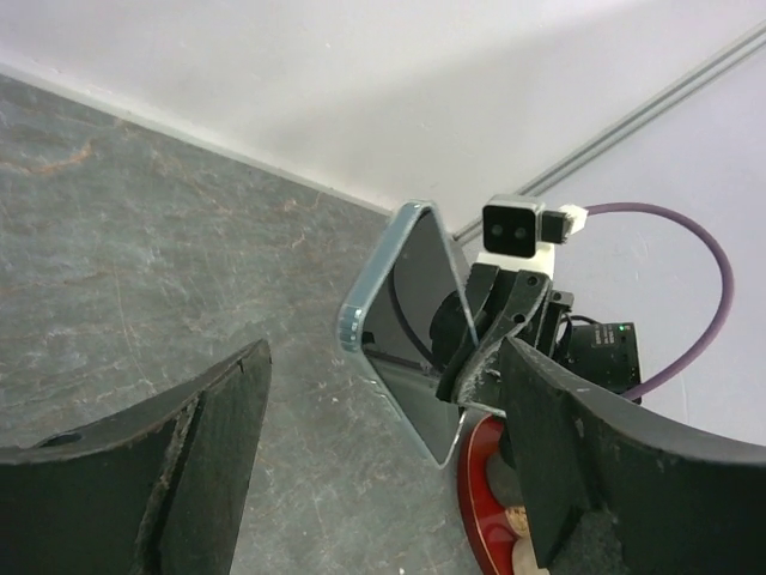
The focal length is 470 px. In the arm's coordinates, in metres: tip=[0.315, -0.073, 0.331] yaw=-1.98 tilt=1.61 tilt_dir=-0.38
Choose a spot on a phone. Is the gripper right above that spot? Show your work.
Phone: at (415, 266)
Going straight down, the gripper lands at: (71, 547)
Gap right in the picture ~ 0.017 m
Gap up in the picture ~ 0.049 m
Picture right, in the arm's axes = (cos(yaw), sin(yaw)) = (cos(-1.98), sin(-1.98)) = (-0.398, -0.917)
Picture up, in the arm's axes = (-sin(yaw), cos(yaw)) = (0.917, -0.398)
Move = gap right * picture right + gap up * picture up = 0.017 * (-0.398, -0.917) + 0.049 * (0.917, -0.398) = (0.038, -0.035) m
Target = tip + move = (0.315, -0.073) + (0.038, -0.035) = (0.353, -0.108) m
Distance to move = sqrt(0.038**2 + (-0.035)**2) = 0.052 m
Lined up (within 0.02 m)? 0.052 >= 0.02, so no
